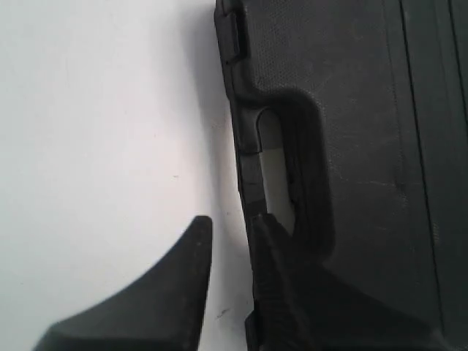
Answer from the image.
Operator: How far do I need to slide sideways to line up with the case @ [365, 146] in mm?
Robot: 82 millimetres to the right.
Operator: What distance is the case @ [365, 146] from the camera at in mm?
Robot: ~228 millimetres.
